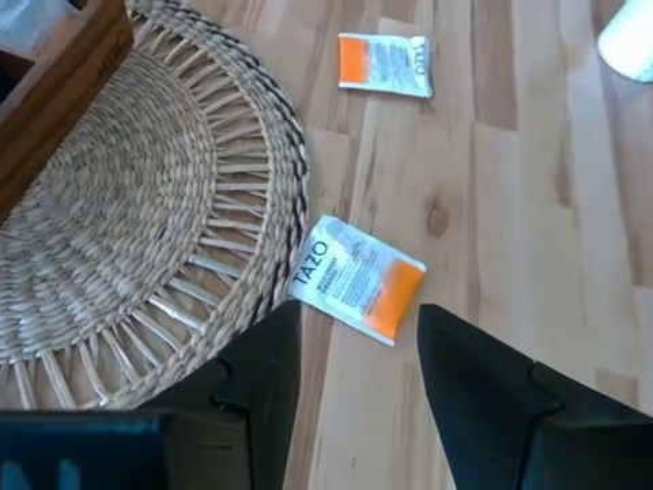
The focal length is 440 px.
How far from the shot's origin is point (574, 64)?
1.360 feet

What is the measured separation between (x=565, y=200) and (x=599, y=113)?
11.0 cm

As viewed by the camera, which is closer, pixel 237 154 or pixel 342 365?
pixel 342 365

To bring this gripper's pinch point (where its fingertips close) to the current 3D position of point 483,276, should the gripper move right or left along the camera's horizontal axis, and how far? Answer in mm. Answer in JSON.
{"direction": "right", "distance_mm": 99}

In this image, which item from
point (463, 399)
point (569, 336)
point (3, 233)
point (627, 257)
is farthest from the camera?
point (627, 257)

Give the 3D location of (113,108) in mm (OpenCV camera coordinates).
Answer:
(-152, -98, 315)

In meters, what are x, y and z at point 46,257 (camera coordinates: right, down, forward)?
(-0.168, 0.008, 0.263)

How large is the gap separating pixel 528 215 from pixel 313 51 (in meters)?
0.22

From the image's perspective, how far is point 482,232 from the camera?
1.060 ft

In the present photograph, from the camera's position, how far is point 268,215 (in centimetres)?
29.8

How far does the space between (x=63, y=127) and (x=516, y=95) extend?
359 mm

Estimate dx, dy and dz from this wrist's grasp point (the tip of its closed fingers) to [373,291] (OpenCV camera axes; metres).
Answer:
(0.019, 0.010, 0.176)

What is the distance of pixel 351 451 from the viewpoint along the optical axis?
249 millimetres

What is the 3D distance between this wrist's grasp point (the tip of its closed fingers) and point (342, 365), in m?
0.17

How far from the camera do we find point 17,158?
262mm

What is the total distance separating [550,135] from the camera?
37.2 centimetres

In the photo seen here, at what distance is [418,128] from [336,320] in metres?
0.17

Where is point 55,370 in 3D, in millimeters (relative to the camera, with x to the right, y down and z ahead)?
(-148, 69, 239)

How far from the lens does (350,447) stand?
0.25 meters

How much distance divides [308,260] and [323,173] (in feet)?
0.23

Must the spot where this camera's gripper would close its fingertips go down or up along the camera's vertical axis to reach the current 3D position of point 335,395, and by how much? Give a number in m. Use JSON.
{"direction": "down", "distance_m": 0.069}

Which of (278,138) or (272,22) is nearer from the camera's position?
(278,138)

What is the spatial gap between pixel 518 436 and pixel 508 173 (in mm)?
320

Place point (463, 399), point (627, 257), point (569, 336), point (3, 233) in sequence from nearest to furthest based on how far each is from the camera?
point (463, 399) → point (3, 233) → point (569, 336) → point (627, 257)

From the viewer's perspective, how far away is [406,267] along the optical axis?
0.980ft

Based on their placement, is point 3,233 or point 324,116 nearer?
point 3,233

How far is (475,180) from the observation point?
0.34 metres
